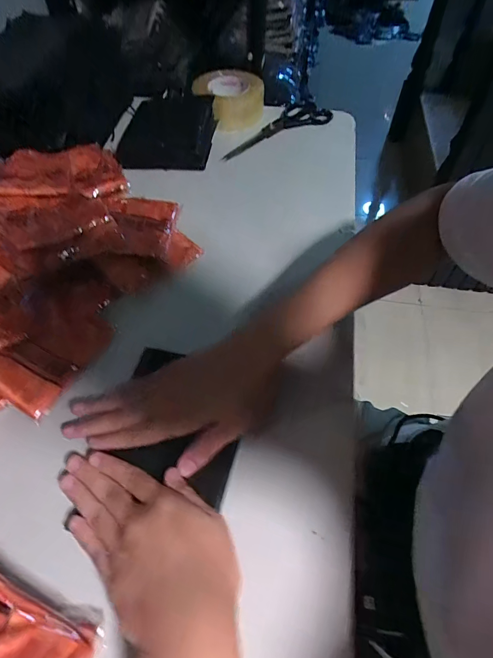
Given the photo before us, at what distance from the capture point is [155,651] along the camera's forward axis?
0.214m

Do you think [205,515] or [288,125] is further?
[288,125]

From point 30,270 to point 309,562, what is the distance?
1.318 feet

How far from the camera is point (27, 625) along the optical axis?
0.251m

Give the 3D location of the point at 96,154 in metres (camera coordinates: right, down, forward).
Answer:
(-0.231, -0.268, 0.564)

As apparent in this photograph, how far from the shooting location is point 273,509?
0.308m

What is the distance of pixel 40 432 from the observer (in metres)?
0.369

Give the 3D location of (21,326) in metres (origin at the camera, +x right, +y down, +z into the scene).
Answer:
(-0.242, -0.003, 0.395)

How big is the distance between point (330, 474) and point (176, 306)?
0.818ft

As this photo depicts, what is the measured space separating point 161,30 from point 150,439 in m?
0.825

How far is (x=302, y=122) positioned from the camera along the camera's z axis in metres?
0.666

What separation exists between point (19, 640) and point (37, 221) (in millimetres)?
403

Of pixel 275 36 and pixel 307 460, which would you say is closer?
pixel 307 460

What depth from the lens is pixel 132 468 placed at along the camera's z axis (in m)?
0.317

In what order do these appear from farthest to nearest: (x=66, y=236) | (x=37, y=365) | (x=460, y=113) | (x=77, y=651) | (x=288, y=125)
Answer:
(x=460, y=113) > (x=288, y=125) > (x=66, y=236) > (x=37, y=365) > (x=77, y=651)

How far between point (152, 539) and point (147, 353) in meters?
0.193

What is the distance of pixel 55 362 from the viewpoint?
393mm

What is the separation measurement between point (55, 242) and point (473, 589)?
519mm

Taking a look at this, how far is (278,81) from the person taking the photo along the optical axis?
80.9cm

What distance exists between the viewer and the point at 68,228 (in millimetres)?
451

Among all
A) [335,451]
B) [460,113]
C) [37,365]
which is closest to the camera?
[335,451]

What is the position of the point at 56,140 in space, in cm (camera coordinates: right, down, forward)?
(-28.9, -28.7, 55.7)

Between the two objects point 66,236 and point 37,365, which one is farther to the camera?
point 66,236
